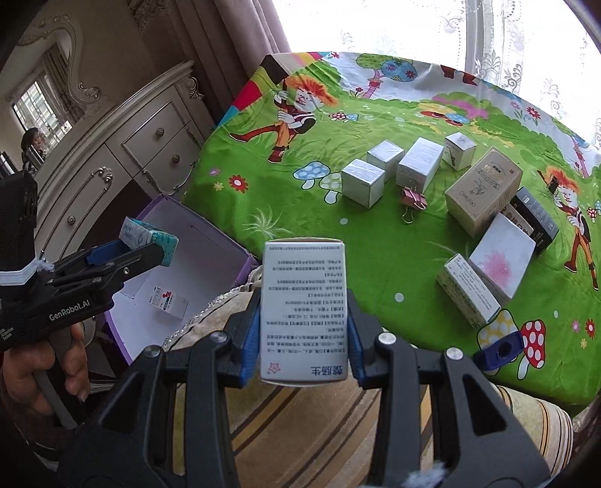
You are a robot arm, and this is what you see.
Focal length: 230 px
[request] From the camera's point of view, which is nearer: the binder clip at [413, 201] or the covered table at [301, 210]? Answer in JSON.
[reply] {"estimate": "binder clip"}
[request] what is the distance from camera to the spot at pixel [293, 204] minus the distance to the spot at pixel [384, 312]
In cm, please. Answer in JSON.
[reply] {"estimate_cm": 9.9}
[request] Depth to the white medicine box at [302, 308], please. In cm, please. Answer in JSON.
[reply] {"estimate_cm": 9.8}
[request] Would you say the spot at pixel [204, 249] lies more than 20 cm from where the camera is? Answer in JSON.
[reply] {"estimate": true}
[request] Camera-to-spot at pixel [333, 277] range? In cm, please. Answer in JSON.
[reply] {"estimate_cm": 10.3}
